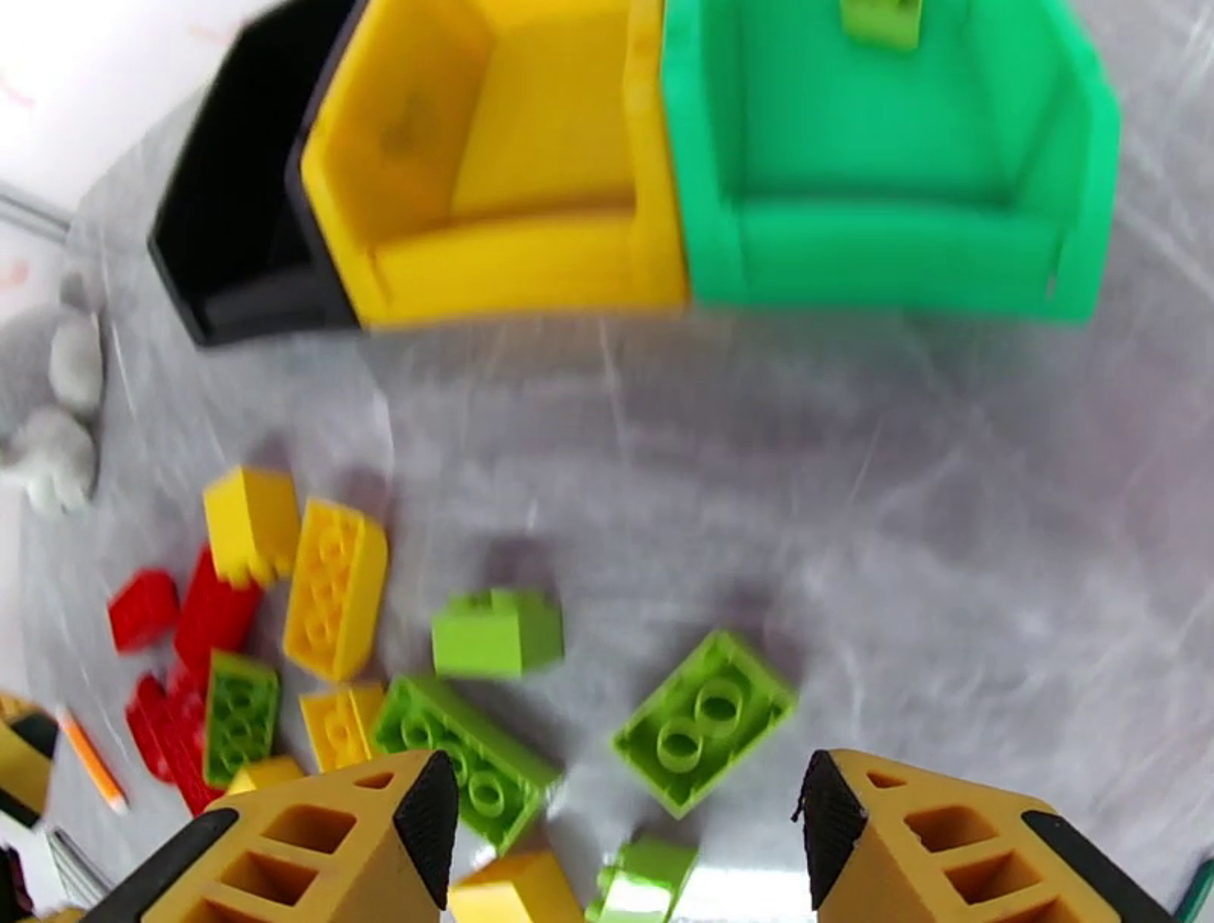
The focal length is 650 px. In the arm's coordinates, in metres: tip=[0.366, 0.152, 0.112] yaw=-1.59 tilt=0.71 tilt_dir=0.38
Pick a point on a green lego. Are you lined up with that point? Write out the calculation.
Green lego: pixel (723, 700)
Spot straight below the gripper: (728, 691)
Offset right in the picture ≈ -0.002 m
Offset up in the picture ≈ -0.003 m
Picture right, in the arm's axes = (cos(yaw), sin(yaw)) = (cos(-1.59), sin(-1.59)) = (-0.019, -1.000)
Picture up, in the arm's axes = (-sin(yaw), cos(yaw)) = (1.000, -0.019)
Move = offset right × picture right + offset up × picture up = -0.002 × (-0.019, -1.000) + (-0.003) × (1.000, -0.019) = (-0.003, 0.002) m
Goal = tip + move = (0.366, 0.152) + (-0.003, 0.002) = (0.363, 0.154) m
Length of the move = √((-0.003)² + 0.002²) = 0.004 m
Lined up (within 0.02 m)? 0.004 < 0.02, so yes
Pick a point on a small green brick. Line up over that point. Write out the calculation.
Small green brick: pixel (500, 632)
Spot straight below the gripper: (728, 691)
Offset right in the picture ≈ -0.065 m
Offset up in the picture ≈ 0.016 m
Picture right, in the arm's axes = (cos(yaw), sin(yaw)) = (cos(-1.59), sin(-1.59)) = (-0.019, -1.000)
Picture up, in the arm's axes = (-sin(yaw), cos(yaw)) = (1.000, -0.019)
Move = offset right × picture right + offset up × picture up = -0.065 × (-0.019, -1.000) + 0.016 × (1.000, -0.019) = (0.017, 0.065) m
Goal = tip + move = (0.366, 0.152) + (0.017, 0.065) = (0.383, 0.217) m
Length of the move = √(0.017² + 0.065²) = 0.067 m
Already lined up (within 0.02 m)? 0.067 ≥ 0.02, so no
